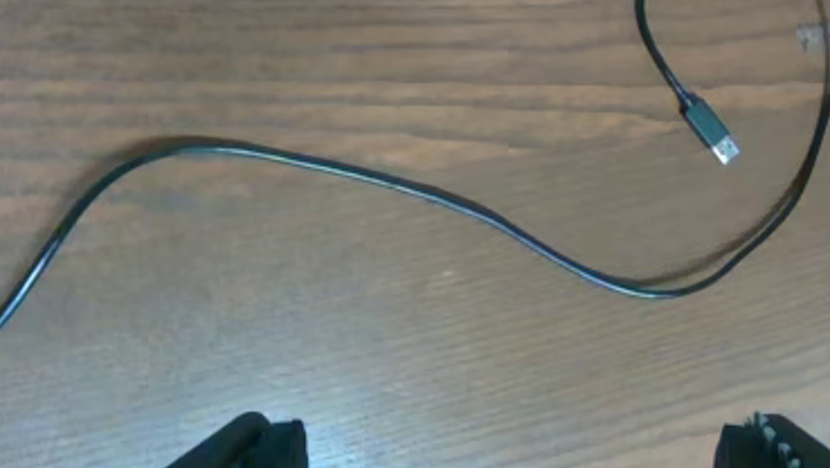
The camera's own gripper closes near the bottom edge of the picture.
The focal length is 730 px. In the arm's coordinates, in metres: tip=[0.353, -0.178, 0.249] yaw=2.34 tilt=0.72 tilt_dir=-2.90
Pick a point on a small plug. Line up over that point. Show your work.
Small plug: at (700, 118)
Where the gripper would land: (278, 348)
Offset right in the image ~ 0.227 m
Offset up in the image ~ 0.130 m
Image right, in the arm's axes = (cos(yaw), sin(yaw)) = (cos(2.34), sin(2.34)) = (-0.696, 0.718)
Image up, in the arm's axes = (-sin(yaw), cos(yaw)) = (-0.718, -0.696)
Move = offset right * image right + offset up * image up = 0.227 * (-0.696, 0.718) + 0.130 * (-0.718, -0.696) = (-0.251, 0.073) m
New position = tip + move = (0.353, -0.178) + (-0.251, 0.073) = (0.102, -0.105) m
Length of the move = sqrt((-0.251)**2 + 0.073**2) = 0.261 m
Lined up before the move (within 0.02 m)? 0.261 >= 0.02, so no
